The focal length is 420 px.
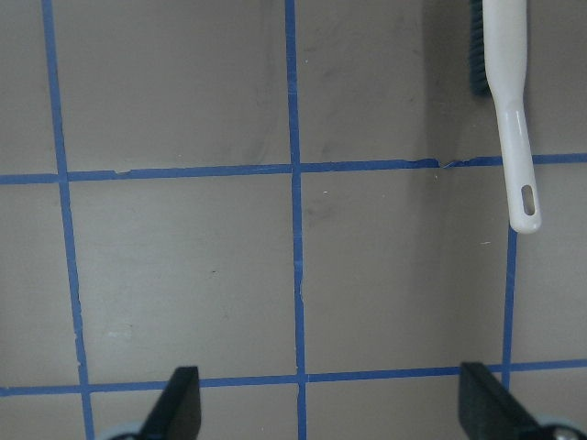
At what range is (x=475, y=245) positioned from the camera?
471 millimetres

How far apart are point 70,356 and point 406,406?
15.37 inches

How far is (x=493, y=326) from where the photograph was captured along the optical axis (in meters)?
0.486

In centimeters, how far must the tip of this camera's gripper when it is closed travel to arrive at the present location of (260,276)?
31.4

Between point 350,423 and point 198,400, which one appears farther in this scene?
point 350,423

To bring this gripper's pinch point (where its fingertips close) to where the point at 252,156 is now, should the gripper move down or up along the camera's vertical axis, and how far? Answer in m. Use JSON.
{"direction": "up", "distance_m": 0.125}

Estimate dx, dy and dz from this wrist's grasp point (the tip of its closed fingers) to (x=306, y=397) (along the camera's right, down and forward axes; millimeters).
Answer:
(-2, 149, 333)

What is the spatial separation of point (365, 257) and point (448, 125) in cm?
16.7

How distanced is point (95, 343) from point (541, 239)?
1.679ft

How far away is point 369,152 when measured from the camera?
45.3 cm

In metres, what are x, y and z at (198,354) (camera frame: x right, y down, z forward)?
(-0.113, 0.155, 0.480)

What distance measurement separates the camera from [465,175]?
18.10 inches

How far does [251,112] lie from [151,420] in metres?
0.370

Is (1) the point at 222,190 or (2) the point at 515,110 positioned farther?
(1) the point at 222,190

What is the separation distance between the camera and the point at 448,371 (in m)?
0.493

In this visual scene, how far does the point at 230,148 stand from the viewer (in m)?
0.447

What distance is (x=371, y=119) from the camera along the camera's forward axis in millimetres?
448

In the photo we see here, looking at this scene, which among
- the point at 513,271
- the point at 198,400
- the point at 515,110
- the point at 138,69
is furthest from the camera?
the point at 513,271

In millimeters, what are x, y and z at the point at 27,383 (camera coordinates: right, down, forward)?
(-309, 190, 479)

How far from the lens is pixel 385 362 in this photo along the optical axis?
0.488 metres

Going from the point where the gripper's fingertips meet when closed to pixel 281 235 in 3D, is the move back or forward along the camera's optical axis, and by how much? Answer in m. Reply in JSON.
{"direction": "forward", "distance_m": 0.303}

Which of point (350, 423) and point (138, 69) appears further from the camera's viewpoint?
point (350, 423)

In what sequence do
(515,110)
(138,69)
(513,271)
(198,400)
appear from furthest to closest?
(513,271)
(138,69)
(515,110)
(198,400)

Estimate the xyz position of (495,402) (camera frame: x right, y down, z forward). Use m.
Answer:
(0.055, 0.052, 0.119)

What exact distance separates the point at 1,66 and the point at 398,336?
0.510 metres

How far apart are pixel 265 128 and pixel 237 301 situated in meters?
0.191

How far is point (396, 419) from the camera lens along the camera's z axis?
500 millimetres
